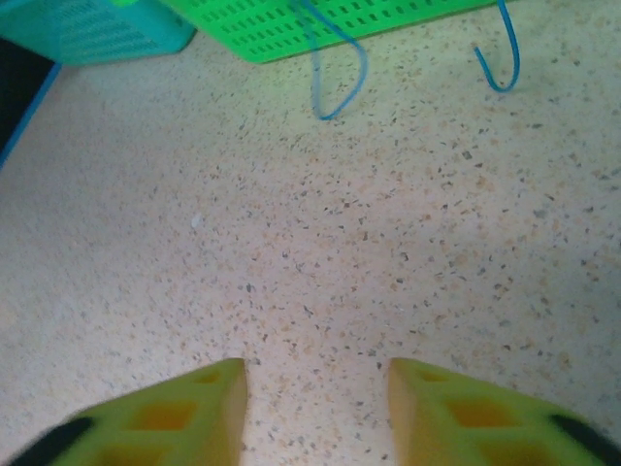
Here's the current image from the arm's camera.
> In gripper-forward terms, how far away is the teal basket located at <68, 31> from the tips?
34.7 centimetres
> Is the gripper currently to the right of the teal basket located at <68, 31>, so that it must move left?
Yes
> How far would my fingertips travel in a straight line to get to the green basket located at <262, 29>?
20.4 centimetres
